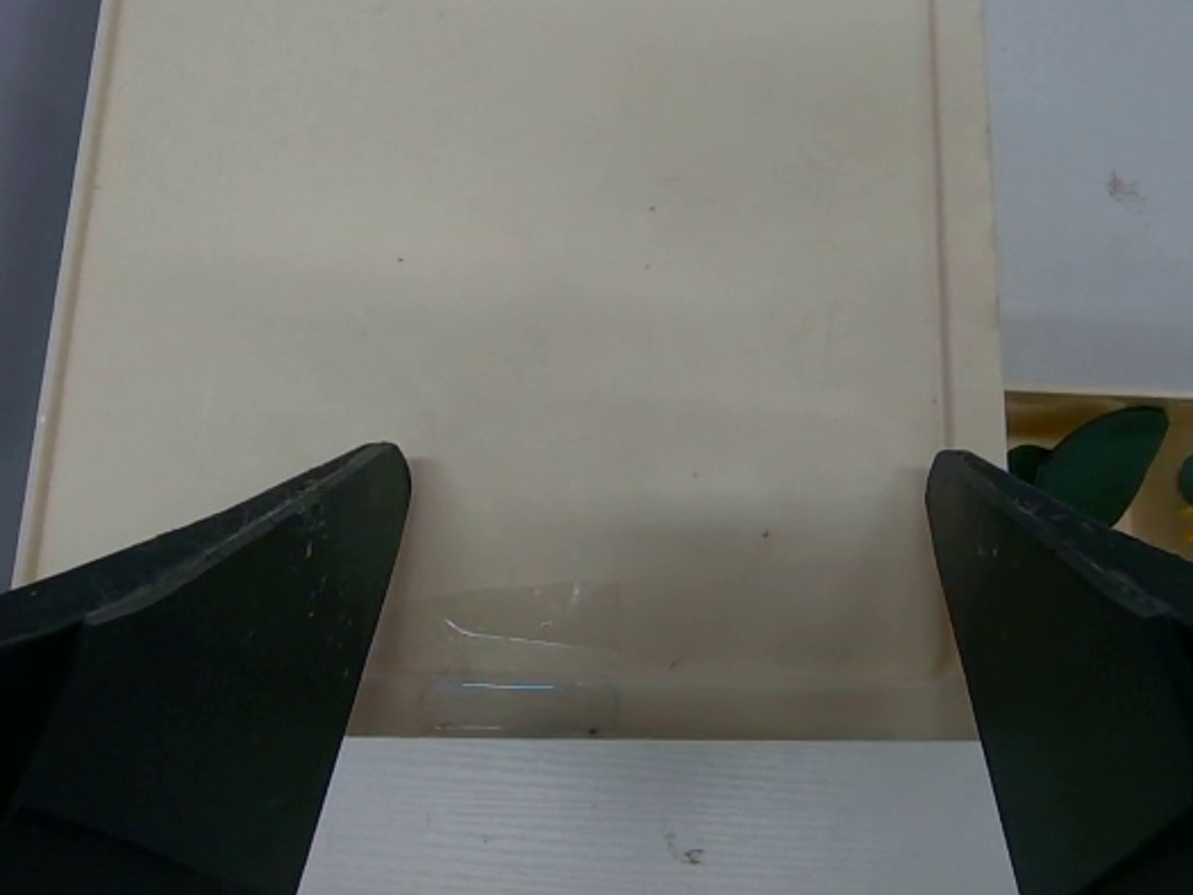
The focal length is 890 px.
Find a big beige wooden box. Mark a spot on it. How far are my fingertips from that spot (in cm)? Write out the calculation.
Where the fingertips would meet: at (666, 465), depth ≈ 14.9 cm
Big beige wooden box: at (535, 146), depth ≈ 16.3 cm
Ahead = object depth − fingertip depth = 16.3 − 14.9 = 1.4 cm
Right of the fingertips ≈ -2.5 cm
Down from the fingertips ≈ -5.7 cm
Total distance = √(ahead² + right² + down²) = √(1.4² + (-2.5)² + (-5.7)²) = 6.4 cm
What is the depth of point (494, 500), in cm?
15.2
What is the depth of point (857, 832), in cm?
36.4
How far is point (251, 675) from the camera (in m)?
0.100
